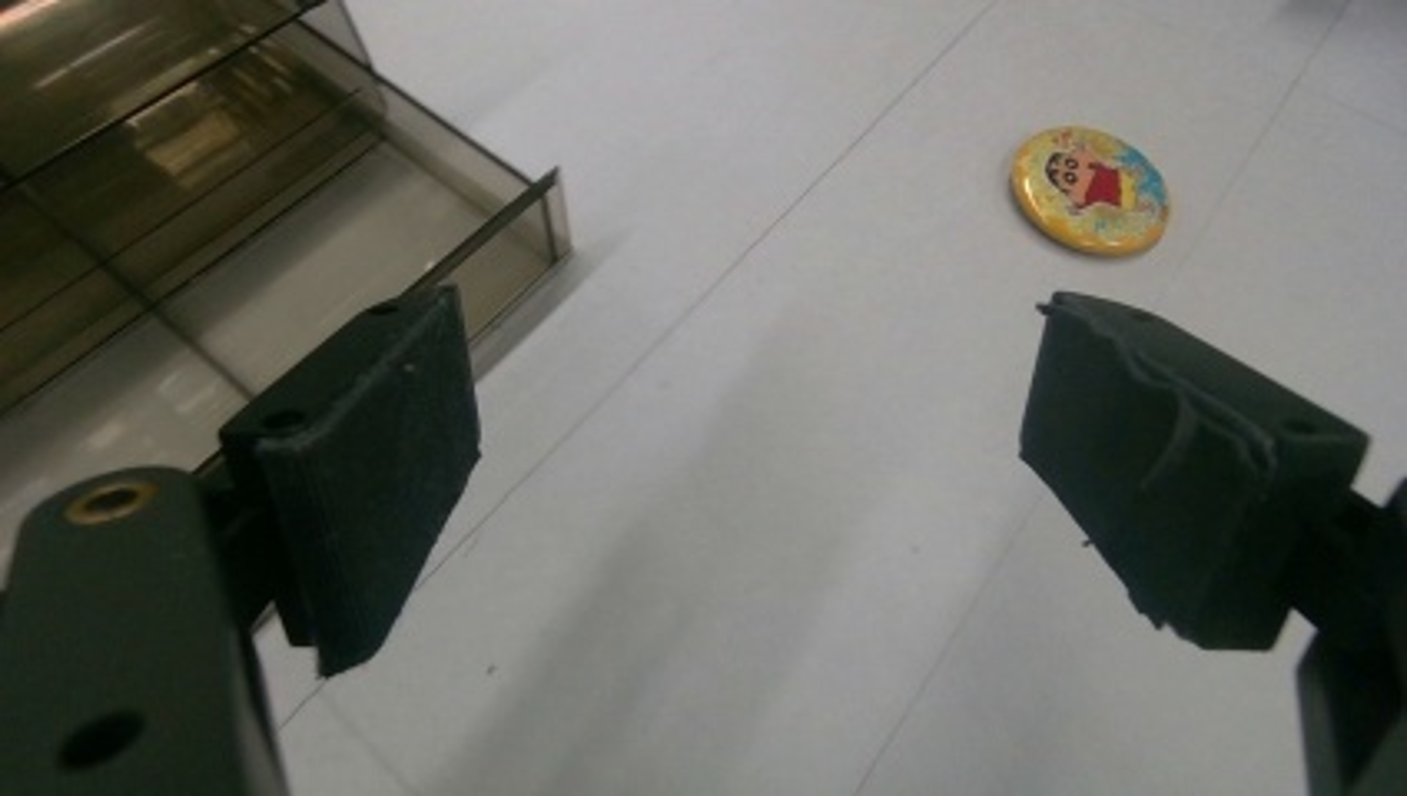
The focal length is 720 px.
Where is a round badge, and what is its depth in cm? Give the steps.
Location: (1086, 184)
Edge pixels: (1013, 190), (1166, 190)
Apparent size = 1166 - 1013 = 153 px
True size ≈ 4.3 cm
Distance from the camera = focal length × true size / apparent size = 720 × 4.3 / 153 = 20.2 cm
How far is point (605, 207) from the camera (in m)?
0.194
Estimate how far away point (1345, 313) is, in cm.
18.8
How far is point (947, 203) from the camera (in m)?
0.199
